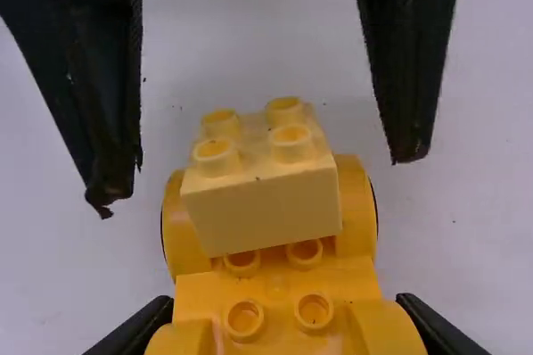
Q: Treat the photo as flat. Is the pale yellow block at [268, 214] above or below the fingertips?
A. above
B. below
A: A. above
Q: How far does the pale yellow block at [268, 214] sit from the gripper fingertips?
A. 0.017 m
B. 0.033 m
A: B. 0.033 m
